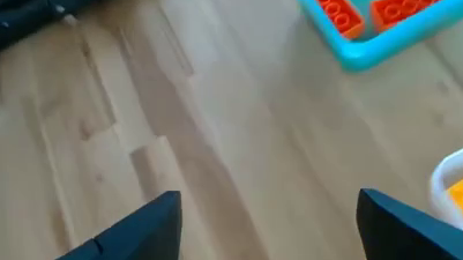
Input: Compute the lateral displacement of the orange block seen at [348, 20] from the center of the fingertips. Give it in centimetres. A rough figure will do.
Output: right 9
